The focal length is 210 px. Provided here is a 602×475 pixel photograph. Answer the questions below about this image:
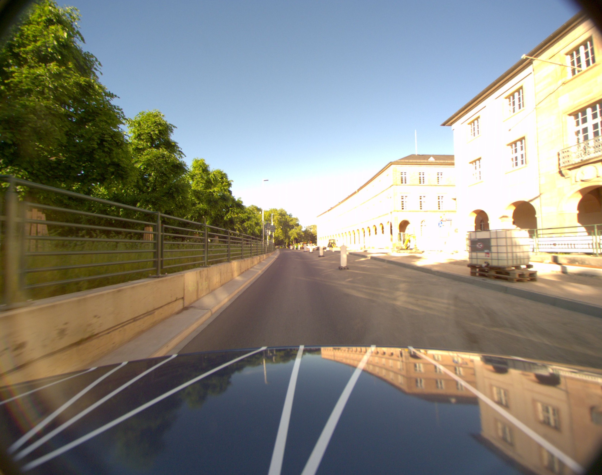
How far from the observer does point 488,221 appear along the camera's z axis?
20.5m

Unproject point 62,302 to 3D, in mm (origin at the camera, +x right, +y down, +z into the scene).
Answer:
(-3146, 822, 2779)

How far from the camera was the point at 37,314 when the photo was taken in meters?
2.55

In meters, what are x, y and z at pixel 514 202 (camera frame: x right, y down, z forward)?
(15.46, -2.75, 15.43)

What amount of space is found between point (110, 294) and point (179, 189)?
39.3 feet

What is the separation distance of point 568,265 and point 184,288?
45.7 feet

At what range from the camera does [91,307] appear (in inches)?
102

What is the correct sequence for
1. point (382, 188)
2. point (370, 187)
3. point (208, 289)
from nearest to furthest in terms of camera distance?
point (208, 289) → point (382, 188) → point (370, 187)

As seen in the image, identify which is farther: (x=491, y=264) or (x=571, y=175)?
(x=571, y=175)

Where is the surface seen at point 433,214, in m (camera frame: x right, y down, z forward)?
(20.63, -4.01, 33.14)

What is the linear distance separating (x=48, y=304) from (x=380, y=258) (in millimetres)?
14897

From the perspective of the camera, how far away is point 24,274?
2058mm

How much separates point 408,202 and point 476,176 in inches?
507

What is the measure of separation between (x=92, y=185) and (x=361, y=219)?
4479cm

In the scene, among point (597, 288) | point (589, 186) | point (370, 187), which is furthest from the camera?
point (370, 187)

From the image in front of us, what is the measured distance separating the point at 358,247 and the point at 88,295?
39112 millimetres

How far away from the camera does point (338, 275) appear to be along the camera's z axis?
374 inches

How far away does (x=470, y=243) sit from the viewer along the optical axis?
21.7 feet

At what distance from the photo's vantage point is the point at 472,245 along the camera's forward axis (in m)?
6.49

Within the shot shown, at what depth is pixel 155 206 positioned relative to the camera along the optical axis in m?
12.9

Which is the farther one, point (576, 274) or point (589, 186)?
point (589, 186)

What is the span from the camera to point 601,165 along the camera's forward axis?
10.9 meters

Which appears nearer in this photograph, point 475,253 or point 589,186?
point 475,253
